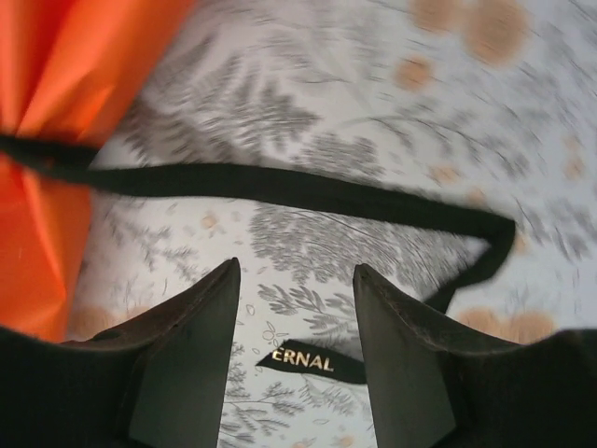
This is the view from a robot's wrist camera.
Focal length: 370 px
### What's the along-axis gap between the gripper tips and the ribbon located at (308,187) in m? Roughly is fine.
About 0.09m.

